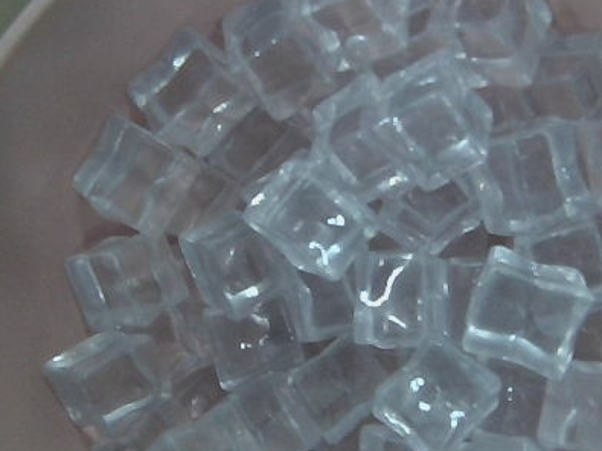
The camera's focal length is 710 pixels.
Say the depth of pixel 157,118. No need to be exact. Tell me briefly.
Its depth is about 7 inches.
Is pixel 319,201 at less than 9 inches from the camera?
yes
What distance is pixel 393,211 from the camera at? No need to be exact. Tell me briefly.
Roughly 7 inches from the viewpoint.
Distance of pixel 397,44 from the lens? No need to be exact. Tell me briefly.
Roughly 7 inches.
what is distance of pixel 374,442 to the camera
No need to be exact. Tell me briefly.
Approximately 7 inches.
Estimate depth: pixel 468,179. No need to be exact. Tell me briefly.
Roughly 7 inches.
